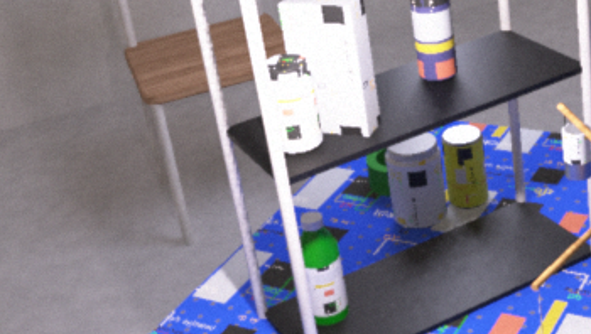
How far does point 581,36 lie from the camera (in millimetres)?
1419

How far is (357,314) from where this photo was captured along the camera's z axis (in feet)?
5.074

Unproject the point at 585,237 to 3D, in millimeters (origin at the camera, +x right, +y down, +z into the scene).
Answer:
(321, 78, 1198)

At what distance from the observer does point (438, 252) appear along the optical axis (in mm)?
1647

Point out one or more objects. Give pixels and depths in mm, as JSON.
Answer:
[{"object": "battery", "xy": [576, 154], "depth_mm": 1254}, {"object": "jar", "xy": [416, 183], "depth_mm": 1683}, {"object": "box", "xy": [335, 58], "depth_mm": 1327}, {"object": "can", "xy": [465, 167], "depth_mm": 1716}]

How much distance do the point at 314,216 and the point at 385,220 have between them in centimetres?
30.7

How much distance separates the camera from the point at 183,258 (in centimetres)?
295.6

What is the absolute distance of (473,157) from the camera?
5.611ft

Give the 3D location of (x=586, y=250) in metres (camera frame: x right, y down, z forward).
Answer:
(0.427, 0.122, 1.587)

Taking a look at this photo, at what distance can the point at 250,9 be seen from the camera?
1.189 metres

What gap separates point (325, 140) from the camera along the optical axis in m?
1.374

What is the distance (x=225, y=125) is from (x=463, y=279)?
1.383 ft

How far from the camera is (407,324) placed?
1507 mm
